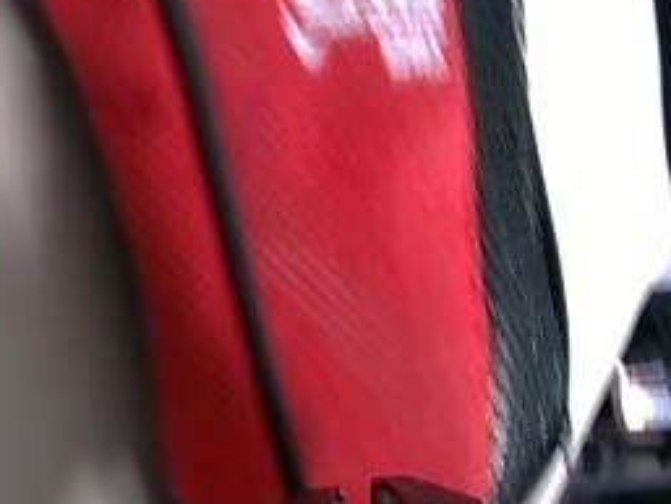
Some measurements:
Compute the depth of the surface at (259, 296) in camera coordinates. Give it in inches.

4.1 in

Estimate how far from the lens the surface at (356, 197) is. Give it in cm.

11.9 cm

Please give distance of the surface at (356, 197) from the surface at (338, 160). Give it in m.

0.005 m

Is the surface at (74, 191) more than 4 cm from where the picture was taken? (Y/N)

Y

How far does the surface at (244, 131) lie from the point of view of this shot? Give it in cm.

10.3 cm

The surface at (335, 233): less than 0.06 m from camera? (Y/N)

N

